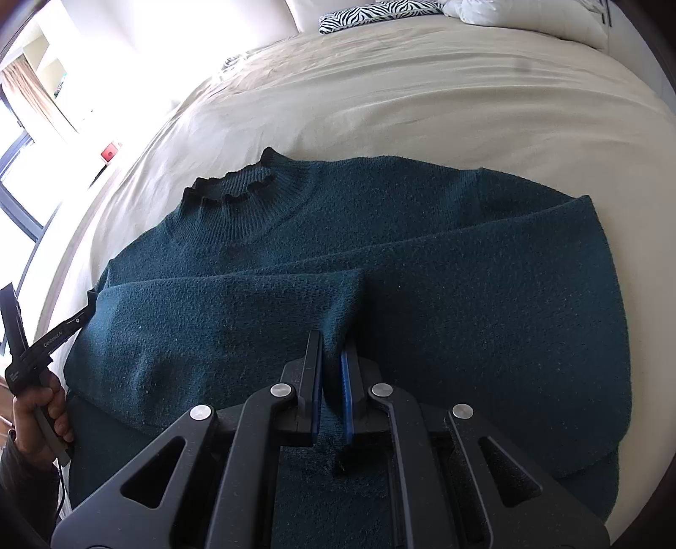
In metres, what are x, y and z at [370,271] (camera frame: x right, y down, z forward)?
(0.020, 0.001, 0.130)

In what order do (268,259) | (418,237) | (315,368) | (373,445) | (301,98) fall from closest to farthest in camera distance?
(373,445)
(315,368)
(418,237)
(268,259)
(301,98)

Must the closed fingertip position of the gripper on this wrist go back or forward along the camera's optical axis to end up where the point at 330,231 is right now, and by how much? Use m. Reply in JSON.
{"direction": "forward", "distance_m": 0.028}

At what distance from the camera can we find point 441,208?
13.9 cm

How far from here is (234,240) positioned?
17.9 cm

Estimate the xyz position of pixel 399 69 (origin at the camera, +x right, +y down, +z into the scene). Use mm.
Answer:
(100, -287, 282)

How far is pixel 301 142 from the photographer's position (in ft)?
0.739

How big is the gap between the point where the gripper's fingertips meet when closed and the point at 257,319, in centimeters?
4.2

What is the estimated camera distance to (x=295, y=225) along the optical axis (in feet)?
0.553

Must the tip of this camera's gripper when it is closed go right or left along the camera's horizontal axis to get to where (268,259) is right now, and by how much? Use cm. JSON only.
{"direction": "left", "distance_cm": 4.0}

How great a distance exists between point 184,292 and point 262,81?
60.0 cm

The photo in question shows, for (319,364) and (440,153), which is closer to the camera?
(319,364)

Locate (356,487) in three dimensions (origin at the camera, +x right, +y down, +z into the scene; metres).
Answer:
(0.011, 0.094, 0.083)

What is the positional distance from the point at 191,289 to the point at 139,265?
10.8 centimetres

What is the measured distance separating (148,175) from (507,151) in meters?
0.532

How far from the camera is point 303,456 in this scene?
0.093 metres

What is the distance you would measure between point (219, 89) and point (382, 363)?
910 mm

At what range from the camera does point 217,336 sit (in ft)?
0.455

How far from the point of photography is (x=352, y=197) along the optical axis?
16.5 cm

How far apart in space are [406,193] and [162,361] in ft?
0.636

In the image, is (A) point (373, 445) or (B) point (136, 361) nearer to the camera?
(A) point (373, 445)

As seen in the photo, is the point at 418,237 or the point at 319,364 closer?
the point at 319,364

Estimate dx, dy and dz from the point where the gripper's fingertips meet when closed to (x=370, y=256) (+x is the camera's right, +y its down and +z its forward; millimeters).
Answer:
(20, -43, 6)

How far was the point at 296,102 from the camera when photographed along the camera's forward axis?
0.304 metres

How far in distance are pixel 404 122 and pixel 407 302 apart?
165mm

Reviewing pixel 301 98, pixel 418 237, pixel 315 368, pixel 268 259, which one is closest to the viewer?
pixel 315 368

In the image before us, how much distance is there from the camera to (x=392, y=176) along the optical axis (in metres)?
0.162
